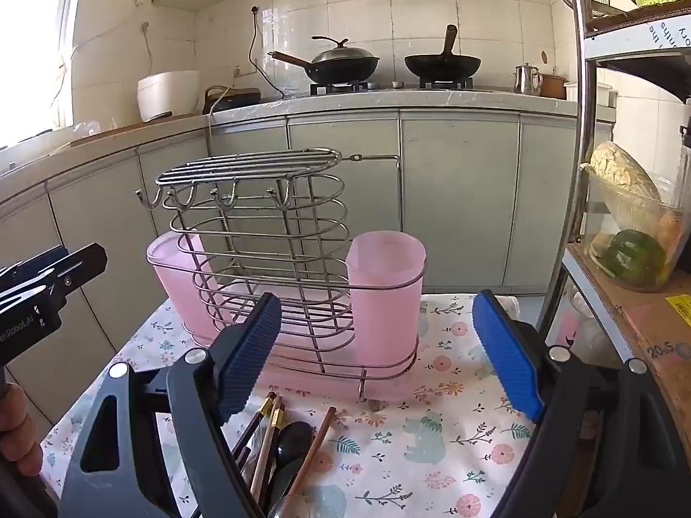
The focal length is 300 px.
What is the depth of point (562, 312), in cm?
75.7
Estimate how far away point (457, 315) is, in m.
0.363
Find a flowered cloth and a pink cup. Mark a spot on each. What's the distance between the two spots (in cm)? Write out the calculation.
Flowered cloth: at (441, 451), depth ≈ 20.4 cm
Pink cup: at (381, 258), depth ≈ 22.5 cm
Gap across the image ≈ 18.7 cm
Depth gap = 22.5 − 20.4 = 2.1 cm
Straight-line distance = √(gap across the image² + depth gap²) = √(18.7² + 2.1²) = 18.8 cm
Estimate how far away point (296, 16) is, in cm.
130.4
